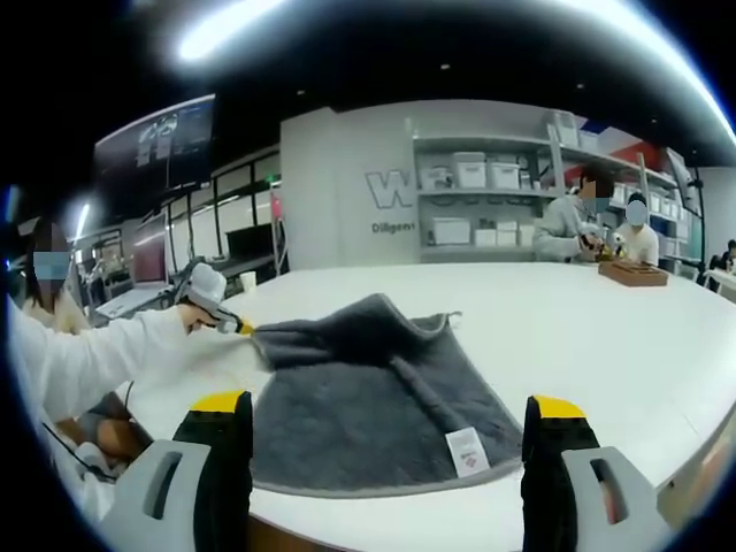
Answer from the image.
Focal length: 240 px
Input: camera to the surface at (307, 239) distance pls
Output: 2.86 metres.
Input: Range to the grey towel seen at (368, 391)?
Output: 0.30 metres.
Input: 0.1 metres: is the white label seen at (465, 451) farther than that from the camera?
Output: Yes.
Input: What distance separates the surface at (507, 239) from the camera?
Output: 2.31 metres.
